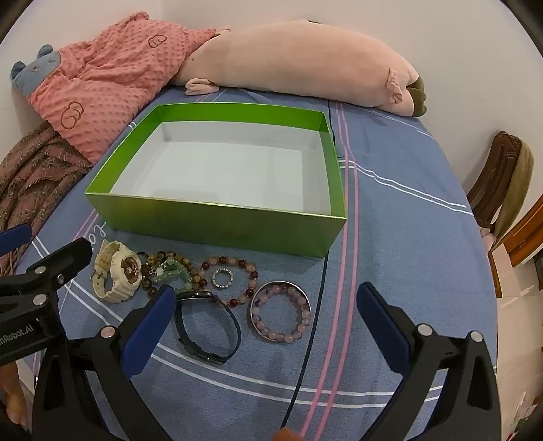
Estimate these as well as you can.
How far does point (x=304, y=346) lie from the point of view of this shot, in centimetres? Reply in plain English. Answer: The z-distance from the camera to point (x=304, y=346) is 17.5cm.
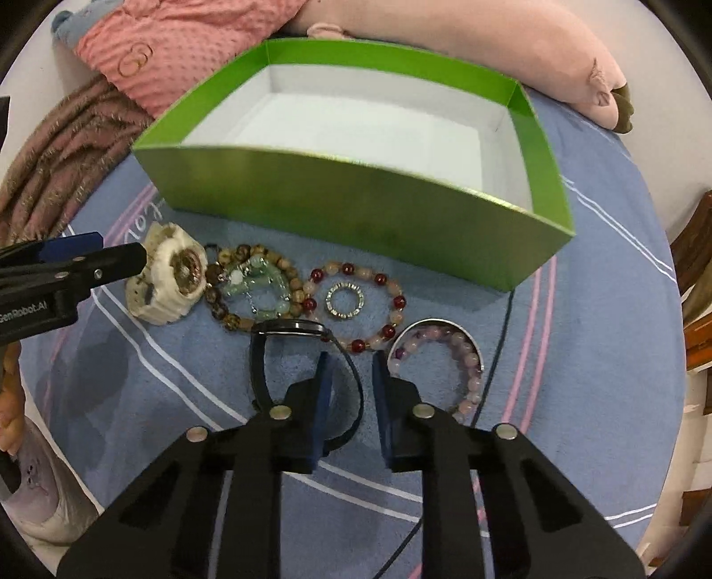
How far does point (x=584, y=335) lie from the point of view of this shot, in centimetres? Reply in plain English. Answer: The z-distance from the camera to point (x=584, y=335) is 15.1cm.
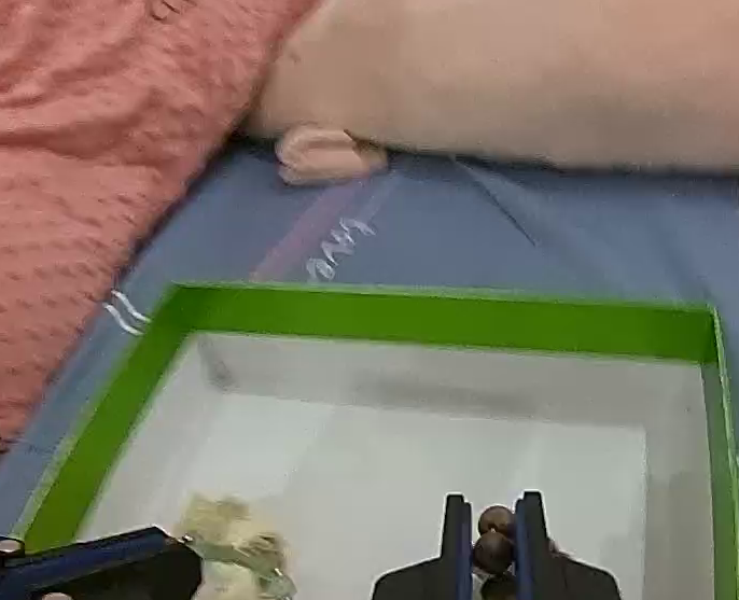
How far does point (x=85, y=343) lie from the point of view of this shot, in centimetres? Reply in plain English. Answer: The z-distance from the camera to point (x=85, y=343) is 43.2cm.
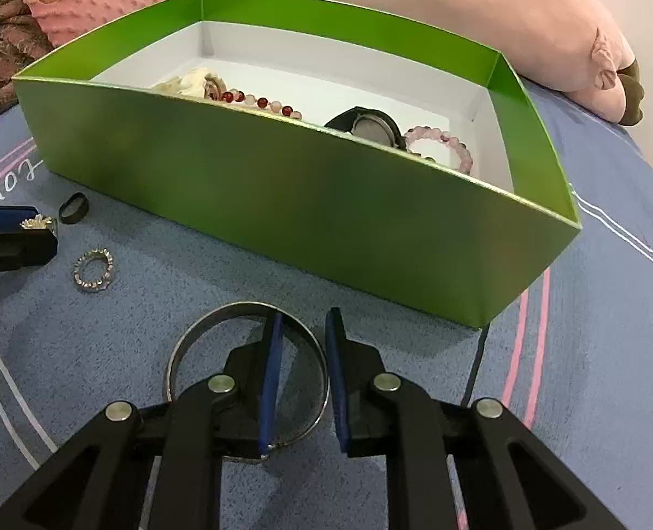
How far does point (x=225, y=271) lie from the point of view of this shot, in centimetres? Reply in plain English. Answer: The z-distance from the camera to point (x=225, y=271) is 14.2cm.
